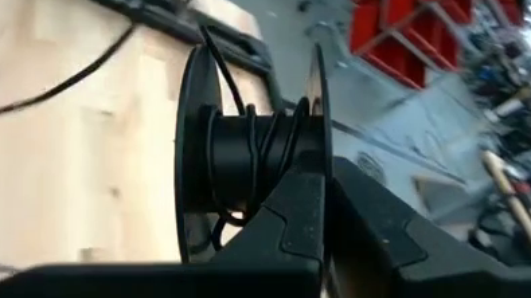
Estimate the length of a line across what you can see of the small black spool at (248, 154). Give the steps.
Physical size ≈ 4.0 cm
Edge pixels: (175, 154), (331, 154)
Size in pixels = 331 - 175 = 156 px
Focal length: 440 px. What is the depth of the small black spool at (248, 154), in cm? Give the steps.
Distance = focal length · physical size / size in pixels = 440 · 4.0 / 156 = 11.3 cm
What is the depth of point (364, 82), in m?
3.89
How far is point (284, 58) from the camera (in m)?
2.89
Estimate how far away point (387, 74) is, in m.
3.51
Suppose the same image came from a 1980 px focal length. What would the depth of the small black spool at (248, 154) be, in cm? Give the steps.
Distance = focal length · physical size / size in pixels = 1980 · 4.0 / 156 = 50.8 cm
